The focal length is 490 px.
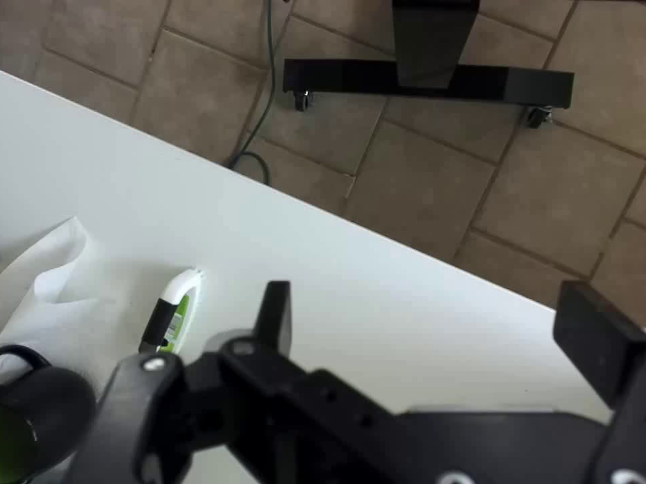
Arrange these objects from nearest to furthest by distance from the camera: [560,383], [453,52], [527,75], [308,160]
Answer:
[560,383] < [453,52] < [527,75] < [308,160]

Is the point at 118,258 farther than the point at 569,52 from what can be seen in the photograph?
No

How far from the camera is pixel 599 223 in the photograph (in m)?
1.21

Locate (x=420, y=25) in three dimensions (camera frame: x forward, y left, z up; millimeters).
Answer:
(675, -134, 296)

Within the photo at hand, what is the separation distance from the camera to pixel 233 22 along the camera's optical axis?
1293mm

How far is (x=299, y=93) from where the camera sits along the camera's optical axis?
122.4cm

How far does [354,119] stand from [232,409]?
1.22m

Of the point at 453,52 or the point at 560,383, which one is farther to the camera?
the point at 453,52

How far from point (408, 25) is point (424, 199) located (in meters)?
0.63

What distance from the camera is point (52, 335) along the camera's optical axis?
1.859ft

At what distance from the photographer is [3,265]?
23.33 inches

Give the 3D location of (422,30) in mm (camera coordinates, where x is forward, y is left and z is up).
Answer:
(689, -138, 295)

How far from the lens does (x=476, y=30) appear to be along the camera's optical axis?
1202mm

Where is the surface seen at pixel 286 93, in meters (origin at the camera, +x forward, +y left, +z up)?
(1.292, 0.096, 0.388)

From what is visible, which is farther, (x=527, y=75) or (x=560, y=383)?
(x=527, y=75)

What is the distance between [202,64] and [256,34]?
0.16 meters

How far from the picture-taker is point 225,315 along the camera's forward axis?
21.68 inches

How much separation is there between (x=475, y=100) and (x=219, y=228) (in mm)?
803

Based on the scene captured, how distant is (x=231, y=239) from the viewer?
0.54m

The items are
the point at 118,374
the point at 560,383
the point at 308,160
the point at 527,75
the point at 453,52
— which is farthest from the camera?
the point at 308,160

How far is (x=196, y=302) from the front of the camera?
0.54 m

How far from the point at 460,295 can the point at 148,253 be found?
0.34 metres

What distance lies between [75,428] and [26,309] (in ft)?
0.46
